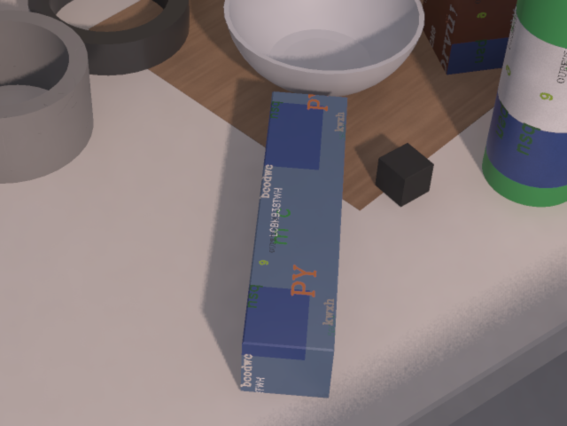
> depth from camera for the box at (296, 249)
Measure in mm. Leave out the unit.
603
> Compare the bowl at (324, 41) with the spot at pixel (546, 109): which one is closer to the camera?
spot at pixel (546, 109)
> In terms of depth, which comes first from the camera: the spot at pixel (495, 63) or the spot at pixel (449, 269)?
spot at pixel (449, 269)
